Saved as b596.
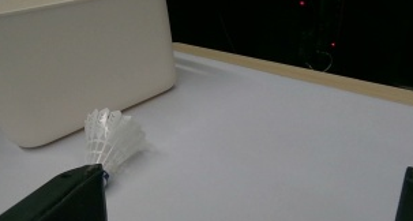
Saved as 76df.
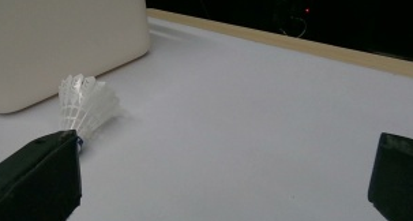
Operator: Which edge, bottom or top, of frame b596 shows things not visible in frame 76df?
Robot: top
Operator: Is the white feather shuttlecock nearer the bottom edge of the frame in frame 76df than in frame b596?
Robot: no
